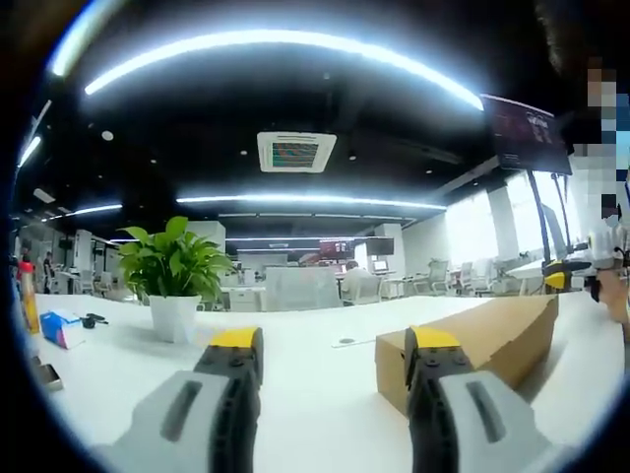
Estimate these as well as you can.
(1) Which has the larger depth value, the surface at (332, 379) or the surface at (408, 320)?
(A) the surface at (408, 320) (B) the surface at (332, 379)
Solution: (A) the surface at (408, 320)
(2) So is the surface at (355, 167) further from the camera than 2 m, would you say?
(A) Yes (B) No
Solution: (A) Yes
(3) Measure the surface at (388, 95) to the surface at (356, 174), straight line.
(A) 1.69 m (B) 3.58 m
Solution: (A) 1.69 m
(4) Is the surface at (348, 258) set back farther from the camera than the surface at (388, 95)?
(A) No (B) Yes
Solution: (B) Yes
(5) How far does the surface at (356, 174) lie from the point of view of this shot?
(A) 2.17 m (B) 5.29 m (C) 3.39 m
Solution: (C) 3.39 m
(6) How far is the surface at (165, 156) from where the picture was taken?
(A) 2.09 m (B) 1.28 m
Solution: (A) 2.09 m
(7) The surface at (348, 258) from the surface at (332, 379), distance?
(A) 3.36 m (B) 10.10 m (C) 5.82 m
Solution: (A) 3.36 m
